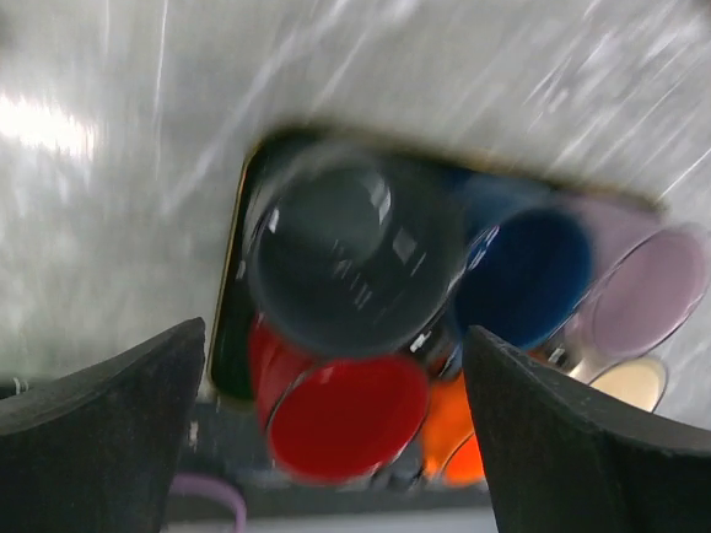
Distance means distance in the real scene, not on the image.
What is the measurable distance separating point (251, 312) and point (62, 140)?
130 mm

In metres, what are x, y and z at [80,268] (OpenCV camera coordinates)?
(-0.145, 0.001, 0.251)

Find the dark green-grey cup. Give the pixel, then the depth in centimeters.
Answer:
(348, 263), 26.8 centimeters

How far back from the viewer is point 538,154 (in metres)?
0.316

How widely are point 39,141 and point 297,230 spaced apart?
12.7cm

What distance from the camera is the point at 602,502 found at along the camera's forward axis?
0.064 meters

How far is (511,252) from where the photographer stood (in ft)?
0.954

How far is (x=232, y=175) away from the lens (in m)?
0.256

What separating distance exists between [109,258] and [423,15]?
20.9cm

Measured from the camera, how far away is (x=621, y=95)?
0.317m

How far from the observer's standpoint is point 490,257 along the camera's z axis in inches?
11.66

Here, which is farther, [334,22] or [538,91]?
[538,91]

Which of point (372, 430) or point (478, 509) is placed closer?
point (372, 430)

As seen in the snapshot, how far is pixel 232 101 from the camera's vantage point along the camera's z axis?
0.783ft

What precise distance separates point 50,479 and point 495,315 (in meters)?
0.240

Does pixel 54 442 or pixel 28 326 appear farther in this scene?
pixel 28 326

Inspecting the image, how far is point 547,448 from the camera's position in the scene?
8.3 centimetres

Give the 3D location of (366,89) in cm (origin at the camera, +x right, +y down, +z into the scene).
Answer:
(0.6, -9.5, 25.9)
